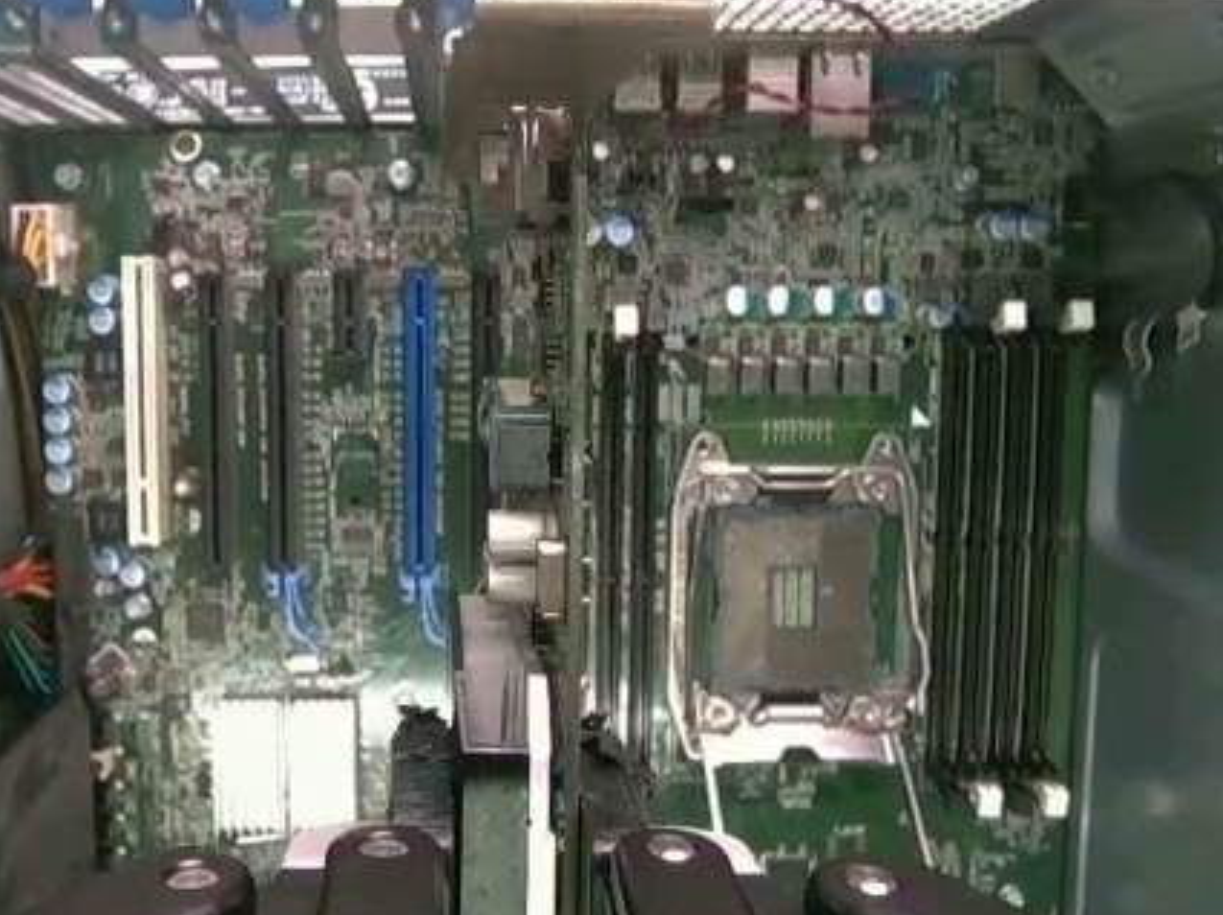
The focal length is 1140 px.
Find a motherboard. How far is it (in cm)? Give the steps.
Position in the image: (752, 343)
Edges: (46, 442), (1084, 487)
Span in the image = √((1084 - 46)² + (487 - 442)²) = 1039 px
Real span ≈ 31.7 cm
Depth = focal length · real span / span in the image = 1140 · 31.7 / 1039 = 34.8 cm
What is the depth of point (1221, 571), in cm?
28.8
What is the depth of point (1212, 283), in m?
0.29
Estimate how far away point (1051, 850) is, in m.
0.36
